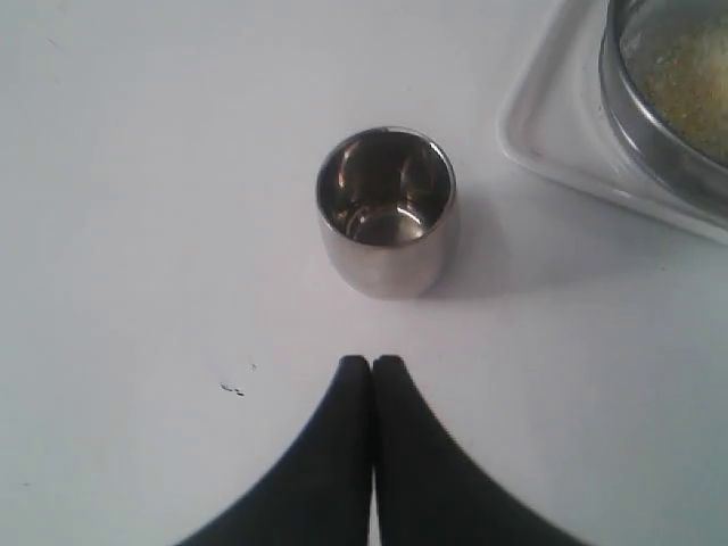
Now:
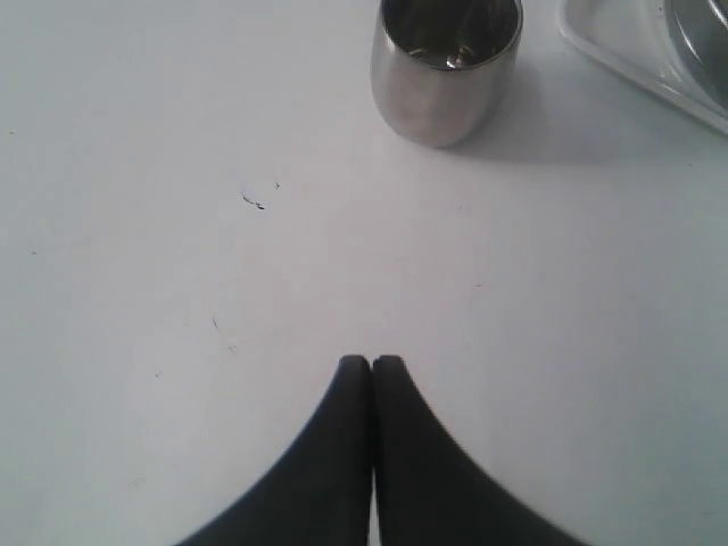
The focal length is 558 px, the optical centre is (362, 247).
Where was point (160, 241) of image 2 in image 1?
[144, 454]
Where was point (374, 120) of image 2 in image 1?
[340, 278]
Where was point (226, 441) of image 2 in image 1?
out of view
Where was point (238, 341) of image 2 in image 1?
out of view
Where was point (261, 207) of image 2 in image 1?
[240, 393]
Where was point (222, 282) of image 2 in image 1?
[211, 489]
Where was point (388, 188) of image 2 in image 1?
[365, 348]
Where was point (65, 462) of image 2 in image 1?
out of view
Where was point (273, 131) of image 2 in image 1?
[243, 310]
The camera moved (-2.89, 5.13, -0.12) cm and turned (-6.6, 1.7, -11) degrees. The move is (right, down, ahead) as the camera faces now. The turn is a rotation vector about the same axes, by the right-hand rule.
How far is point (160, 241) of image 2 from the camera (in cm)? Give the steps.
Match in image 1: (144, 454)
Lens distortion: small
With the camera's turn undone = (144, 454) rotated by (6.6, -1.7, 11) degrees = (103, 341)
Disparity in y = 341 - 241 = 100 px
Pixels from centre = 341 - 247 = 94 px
Depth = (focal length * move down - pixels from centre * move ahead) / disparity = (558 * 5.13 - 94 * (-0.12)) / 100 = (2862.54 - (-11.28)) / 100 = 2873.82 / 100 = 28.7 cm
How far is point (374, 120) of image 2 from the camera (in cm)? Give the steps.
Match in image 1: (340, 278)
Lens distortion: small
With the camera's turn undone = (340, 278) rotated by (6.6, -1.7, 11) degrees = (324, 208)
Disparity in y = 208 - 120 = 88 px
Pixels from centre = 208 - 247 = -39 px
Depth = (focal length * move down - pixels from centre * move ahead) / disparity = (558 * 5.13 - (-39) * (-0.12)) / 88 = (2862.54 - 4.68) / 88 = 2857.86 / 88 = 32.5 cm
